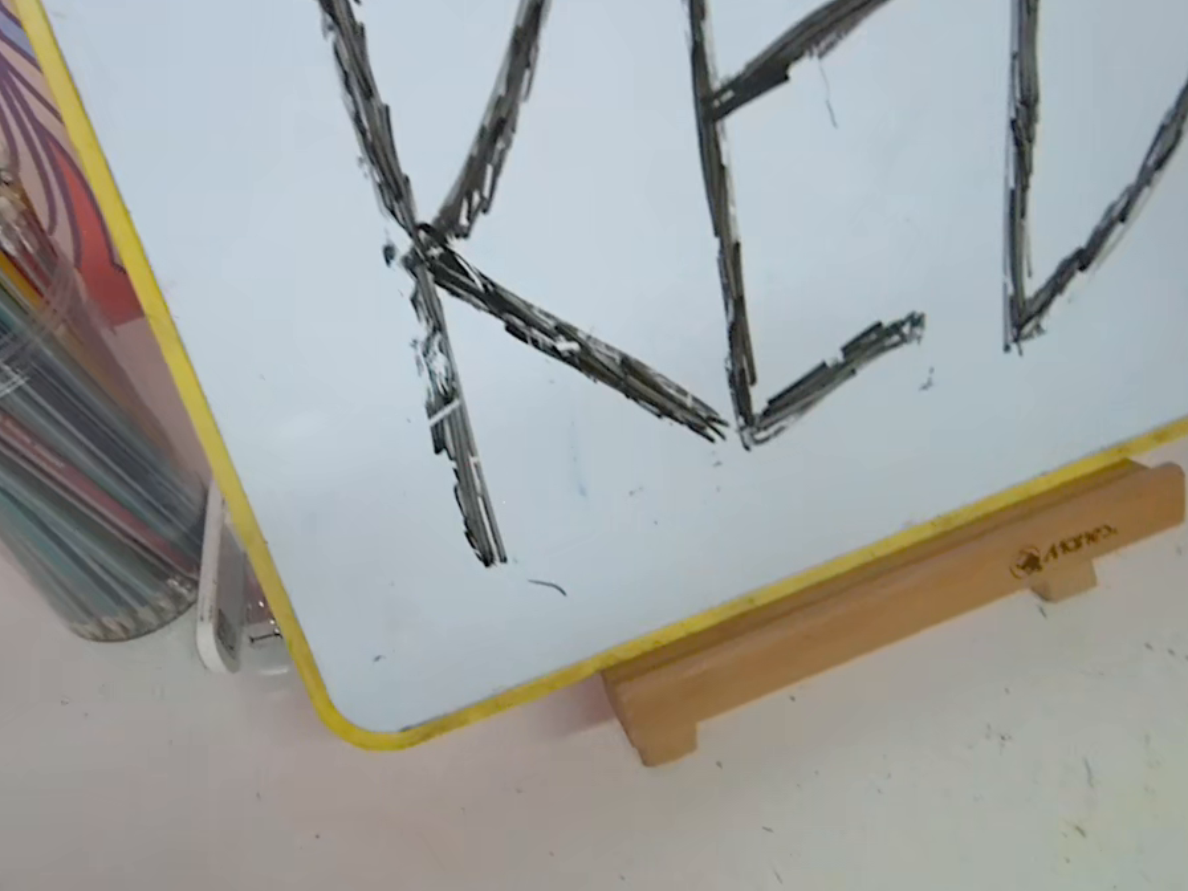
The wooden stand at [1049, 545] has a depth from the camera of 274 mm.
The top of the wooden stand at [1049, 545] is 61 mm above the table.
